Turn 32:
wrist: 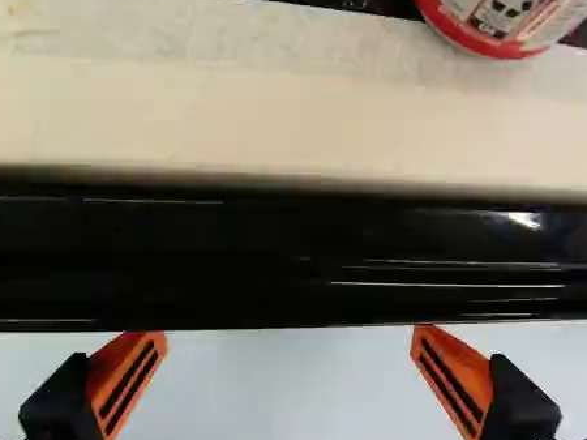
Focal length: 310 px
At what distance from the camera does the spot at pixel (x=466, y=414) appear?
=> Approximately 11.8cm.
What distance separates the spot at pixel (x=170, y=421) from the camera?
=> Approximately 71.2cm.
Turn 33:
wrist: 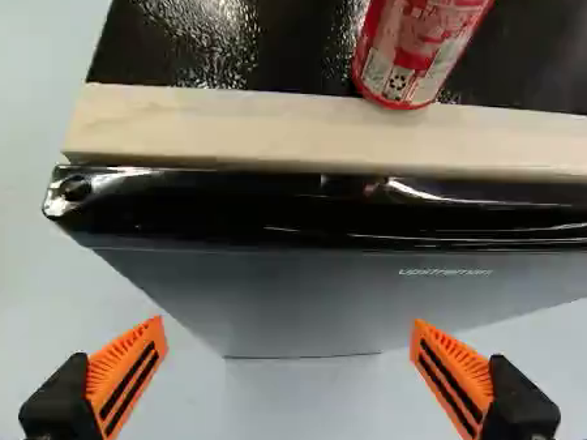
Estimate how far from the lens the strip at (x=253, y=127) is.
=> Approximately 19.8cm.
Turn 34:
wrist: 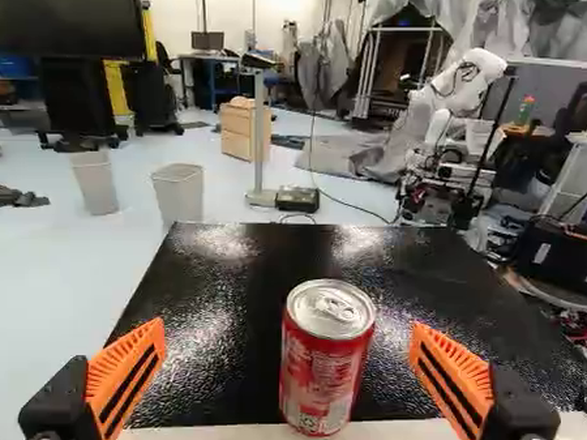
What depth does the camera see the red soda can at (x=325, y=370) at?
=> Approximately 18.1cm.
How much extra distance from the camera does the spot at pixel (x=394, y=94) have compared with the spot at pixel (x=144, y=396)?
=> Approximately 522.0cm.
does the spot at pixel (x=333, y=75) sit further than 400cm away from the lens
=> Yes.
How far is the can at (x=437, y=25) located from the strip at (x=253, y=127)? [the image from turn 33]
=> Approximately 10.7cm.
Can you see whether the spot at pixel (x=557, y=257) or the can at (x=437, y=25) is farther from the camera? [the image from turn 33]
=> The spot at pixel (x=557, y=257).
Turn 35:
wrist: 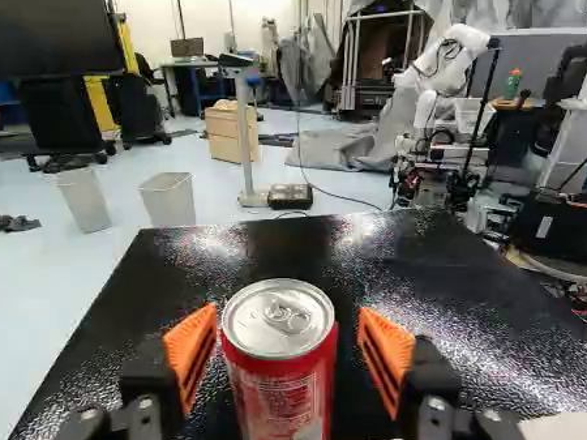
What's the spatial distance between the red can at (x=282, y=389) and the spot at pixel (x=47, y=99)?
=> Approximately 446.6cm.
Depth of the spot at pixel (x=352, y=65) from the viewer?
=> Approximately 530.7cm.
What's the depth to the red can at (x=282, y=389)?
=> Approximately 13.4cm.
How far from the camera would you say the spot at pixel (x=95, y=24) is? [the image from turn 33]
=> Approximately 143.9cm.
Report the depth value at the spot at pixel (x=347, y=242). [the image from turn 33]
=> Approximately 19.0cm.
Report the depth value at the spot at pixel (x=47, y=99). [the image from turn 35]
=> Approximately 346.3cm.
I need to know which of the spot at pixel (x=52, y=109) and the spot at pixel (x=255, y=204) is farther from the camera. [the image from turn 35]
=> The spot at pixel (x=52, y=109).
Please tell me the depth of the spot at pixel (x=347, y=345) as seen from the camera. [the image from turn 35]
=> Approximately 26.0cm.
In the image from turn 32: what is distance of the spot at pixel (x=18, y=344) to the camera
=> Approximately 70.0cm.
